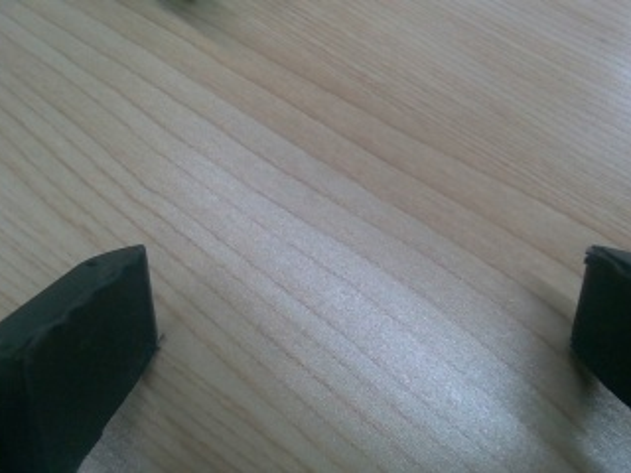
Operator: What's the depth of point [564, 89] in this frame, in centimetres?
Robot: 12.7 cm
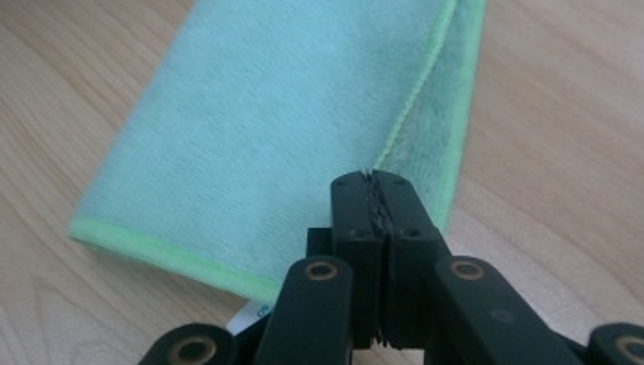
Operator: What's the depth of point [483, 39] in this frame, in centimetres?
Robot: 17.1 cm
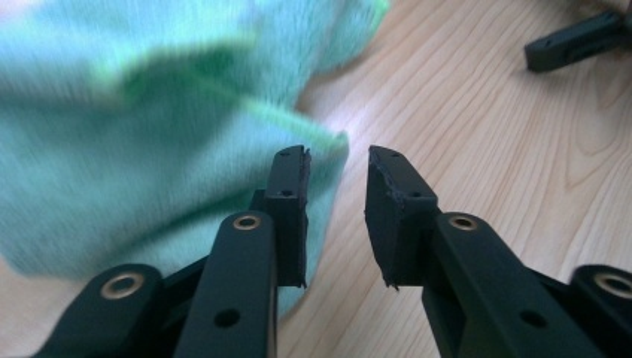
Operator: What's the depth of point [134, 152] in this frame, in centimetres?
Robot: 12.3 cm
